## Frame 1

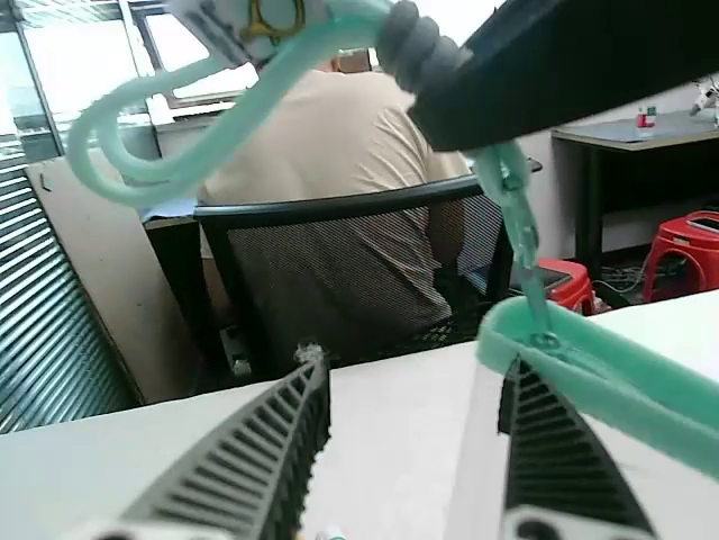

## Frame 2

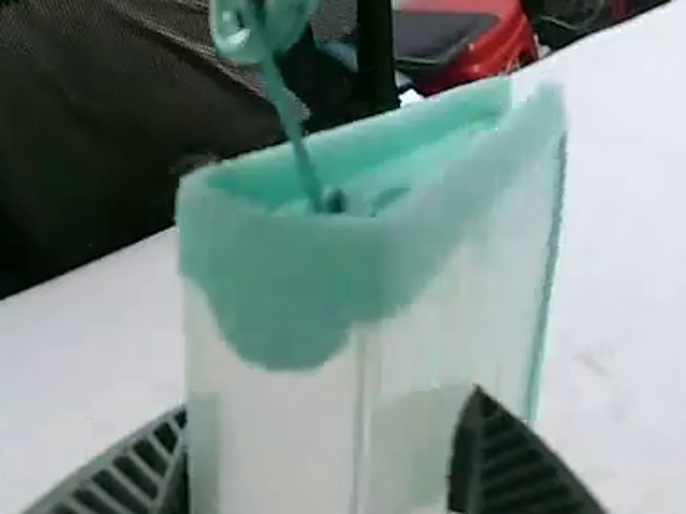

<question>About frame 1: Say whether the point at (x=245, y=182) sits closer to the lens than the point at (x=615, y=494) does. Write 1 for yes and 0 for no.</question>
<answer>0</answer>
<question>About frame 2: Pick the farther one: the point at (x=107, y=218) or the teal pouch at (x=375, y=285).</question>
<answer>The point at (x=107, y=218) lies farther out.</answer>
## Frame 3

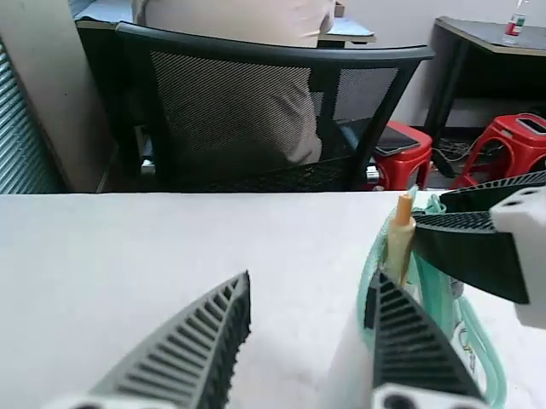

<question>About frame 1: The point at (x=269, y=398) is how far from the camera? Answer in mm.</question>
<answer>That's 112 millimetres.</answer>
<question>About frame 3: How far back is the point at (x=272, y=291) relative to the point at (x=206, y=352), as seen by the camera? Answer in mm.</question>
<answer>293 millimetres farther.</answer>
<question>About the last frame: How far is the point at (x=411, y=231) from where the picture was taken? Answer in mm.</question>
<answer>Estimated at 172 millimetres.</answer>
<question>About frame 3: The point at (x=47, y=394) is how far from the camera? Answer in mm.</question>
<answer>It's roughly 305 millimetres from the lens.</answer>
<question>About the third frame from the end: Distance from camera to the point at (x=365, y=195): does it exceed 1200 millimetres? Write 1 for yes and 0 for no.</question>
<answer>0</answer>
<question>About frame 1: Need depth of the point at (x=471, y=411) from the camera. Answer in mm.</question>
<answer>Around 483 millimetres.</answer>
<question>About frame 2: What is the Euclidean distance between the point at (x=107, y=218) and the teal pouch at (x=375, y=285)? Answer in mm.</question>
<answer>Just about 718 millimetres.</answer>
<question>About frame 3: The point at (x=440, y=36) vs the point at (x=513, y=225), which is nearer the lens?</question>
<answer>Should be the point at (x=513, y=225).</answer>
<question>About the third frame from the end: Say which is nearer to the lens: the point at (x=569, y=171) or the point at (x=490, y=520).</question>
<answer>The point at (x=490, y=520) is nearer the lens.</answer>
